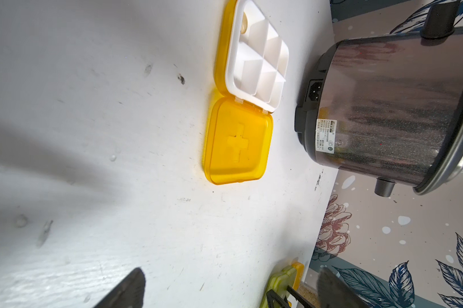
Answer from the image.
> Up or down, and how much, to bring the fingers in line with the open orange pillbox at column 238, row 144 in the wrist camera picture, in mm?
18 mm up
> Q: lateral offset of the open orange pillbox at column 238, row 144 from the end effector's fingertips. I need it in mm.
9 mm right
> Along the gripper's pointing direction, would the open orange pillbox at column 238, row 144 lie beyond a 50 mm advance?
yes
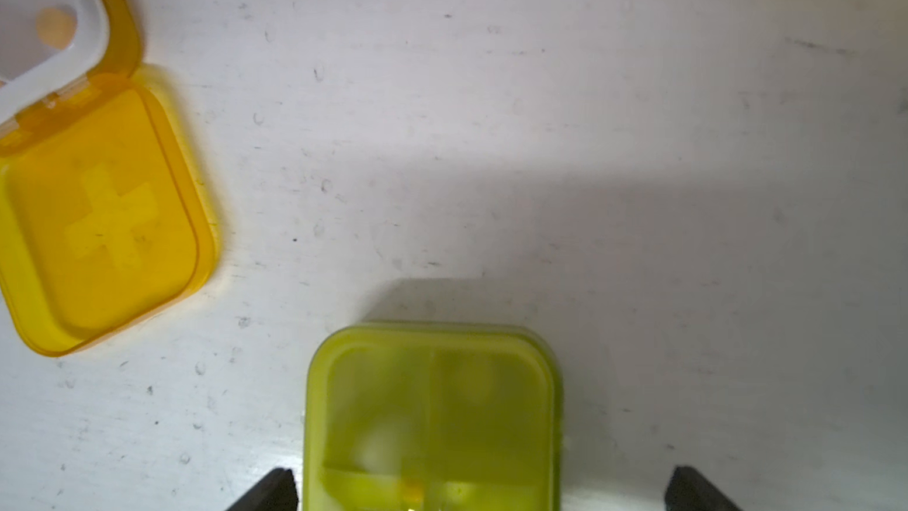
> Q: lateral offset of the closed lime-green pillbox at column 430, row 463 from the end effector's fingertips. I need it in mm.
15 mm left
